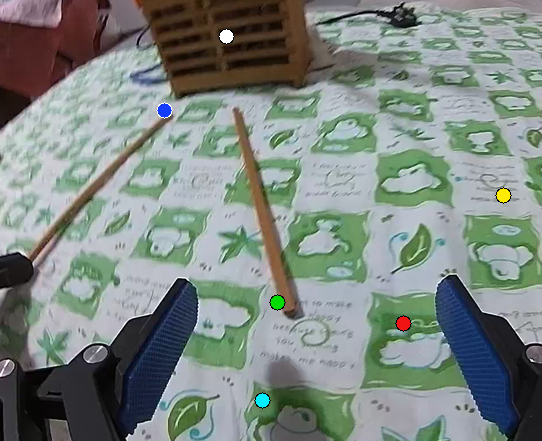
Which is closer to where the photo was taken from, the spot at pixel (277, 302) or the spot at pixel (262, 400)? spot at pixel (262, 400)
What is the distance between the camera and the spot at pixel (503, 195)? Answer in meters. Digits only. 0.164
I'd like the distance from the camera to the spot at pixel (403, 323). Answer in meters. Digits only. 0.135
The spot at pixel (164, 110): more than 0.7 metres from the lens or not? No.
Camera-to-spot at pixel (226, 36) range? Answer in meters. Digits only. 0.293
